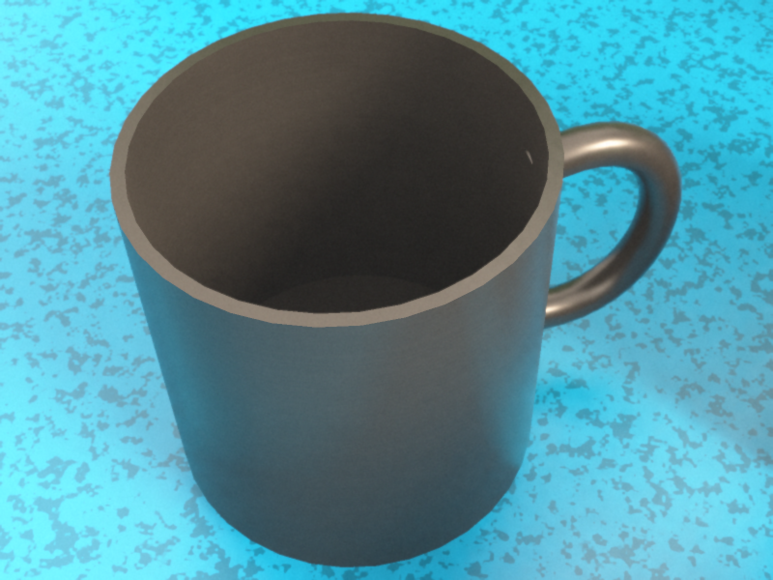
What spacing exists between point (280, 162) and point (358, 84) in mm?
29

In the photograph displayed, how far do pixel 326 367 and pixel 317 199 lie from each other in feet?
0.31

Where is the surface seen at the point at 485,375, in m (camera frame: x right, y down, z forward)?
(0.020, 0.017, 0.229)

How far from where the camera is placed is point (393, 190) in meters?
0.29

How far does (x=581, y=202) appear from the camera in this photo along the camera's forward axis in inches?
13.51

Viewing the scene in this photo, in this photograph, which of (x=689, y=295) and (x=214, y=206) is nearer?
(x=214, y=206)

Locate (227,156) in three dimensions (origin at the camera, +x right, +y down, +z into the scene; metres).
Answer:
(-0.037, -0.031, 0.272)

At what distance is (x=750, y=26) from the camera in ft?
1.30

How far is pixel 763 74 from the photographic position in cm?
37.9

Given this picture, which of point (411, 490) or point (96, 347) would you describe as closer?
point (411, 490)

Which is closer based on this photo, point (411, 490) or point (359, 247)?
point (411, 490)

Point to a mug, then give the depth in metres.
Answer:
(359,220), 0.305 metres

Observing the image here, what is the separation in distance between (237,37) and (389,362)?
87 millimetres

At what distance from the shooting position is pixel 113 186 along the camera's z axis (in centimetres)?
22.4

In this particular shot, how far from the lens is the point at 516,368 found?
240 mm

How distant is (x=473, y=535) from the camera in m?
0.27

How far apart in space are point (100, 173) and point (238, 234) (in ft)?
0.28

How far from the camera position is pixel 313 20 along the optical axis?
0.840 ft
